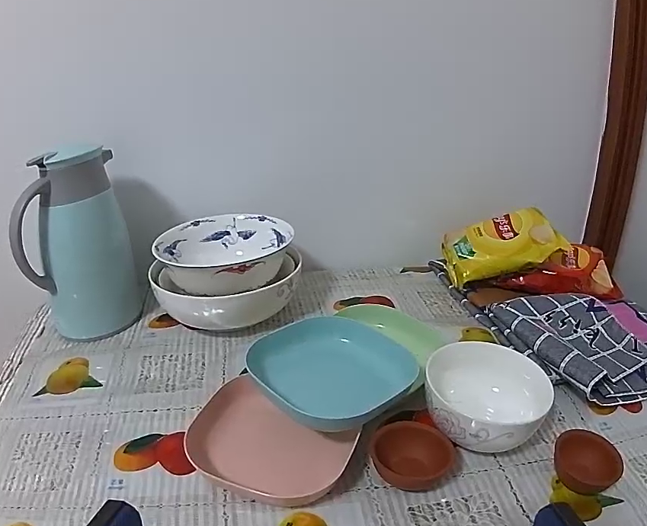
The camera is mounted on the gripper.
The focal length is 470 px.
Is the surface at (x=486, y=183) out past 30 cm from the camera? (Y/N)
Y
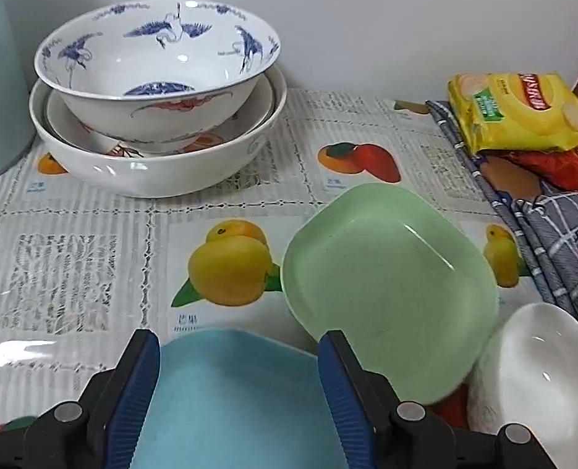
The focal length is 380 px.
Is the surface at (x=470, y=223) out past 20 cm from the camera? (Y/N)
Y
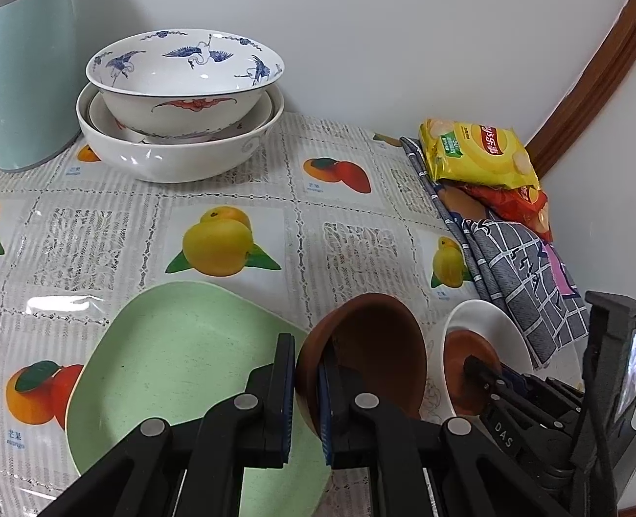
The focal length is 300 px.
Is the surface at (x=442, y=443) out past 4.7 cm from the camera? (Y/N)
Y
